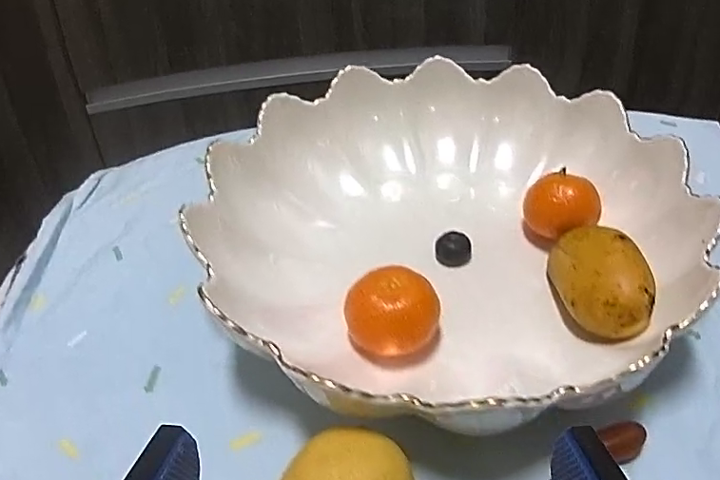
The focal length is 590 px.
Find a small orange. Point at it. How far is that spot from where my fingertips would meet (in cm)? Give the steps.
Where the fingertips would meet: pixel (374, 435), depth ~ 13.1 cm
Small orange: pixel (389, 306), depth ~ 26.9 cm
Ahead = object depth - fingertip depth = 26.9 - 13.1 = 13.8 cm
Right of the fingertips ~ 0.7 cm
Down from the fingertips ~ -2.4 cm
Straight-line distance = sqrt(ahead**2 + right**2 + down**2) = sqrt(13.8**2 + 0.7**2 + (-2.4)**2) = 14.0 cm
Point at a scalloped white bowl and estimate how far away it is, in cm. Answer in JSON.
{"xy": [352, 182], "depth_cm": 38.0}
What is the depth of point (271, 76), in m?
0.71
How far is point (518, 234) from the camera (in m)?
0.35
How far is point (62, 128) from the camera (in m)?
0.73
